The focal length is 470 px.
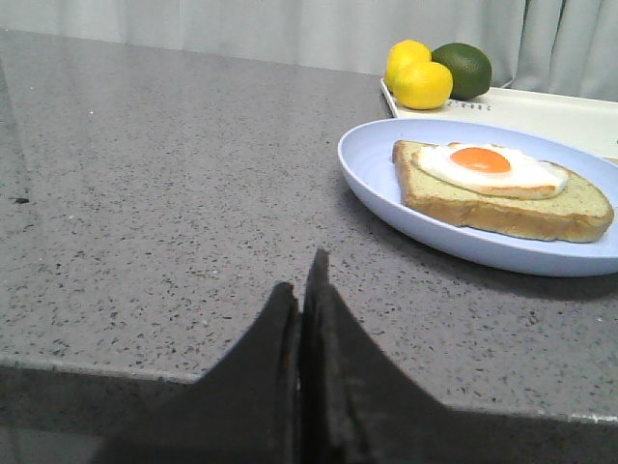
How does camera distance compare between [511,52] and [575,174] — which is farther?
[511,52]

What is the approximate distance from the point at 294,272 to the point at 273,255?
18mm

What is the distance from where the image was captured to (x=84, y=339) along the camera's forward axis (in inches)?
7.68

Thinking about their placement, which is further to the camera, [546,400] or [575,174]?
[575,174]

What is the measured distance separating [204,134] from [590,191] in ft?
1.01

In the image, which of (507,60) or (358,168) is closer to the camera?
(358,168)

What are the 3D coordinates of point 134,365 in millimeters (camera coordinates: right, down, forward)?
(-68, 60, 186)

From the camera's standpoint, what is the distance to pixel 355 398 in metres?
0.07

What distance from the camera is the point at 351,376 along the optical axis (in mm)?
75

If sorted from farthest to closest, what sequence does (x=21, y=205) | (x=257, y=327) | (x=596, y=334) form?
(x=21, y=205), (x=596, y=334), (x=257, y=327)

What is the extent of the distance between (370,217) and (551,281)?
11.4cm

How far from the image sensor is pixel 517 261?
0.25 metres

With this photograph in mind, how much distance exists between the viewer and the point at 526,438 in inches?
7.40

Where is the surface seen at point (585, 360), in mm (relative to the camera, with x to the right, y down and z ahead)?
(125, 68, 216)

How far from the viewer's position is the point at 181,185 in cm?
33.0

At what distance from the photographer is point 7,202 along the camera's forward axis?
11.18 inches

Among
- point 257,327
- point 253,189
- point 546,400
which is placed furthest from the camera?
point 253,189

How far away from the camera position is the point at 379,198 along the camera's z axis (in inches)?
10.86

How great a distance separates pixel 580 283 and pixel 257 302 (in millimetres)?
186

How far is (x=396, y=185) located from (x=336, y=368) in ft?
0.96

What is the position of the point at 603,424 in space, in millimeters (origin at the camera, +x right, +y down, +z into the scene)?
(115, 84, 186)

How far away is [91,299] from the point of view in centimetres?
21.7

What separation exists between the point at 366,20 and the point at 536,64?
274mm
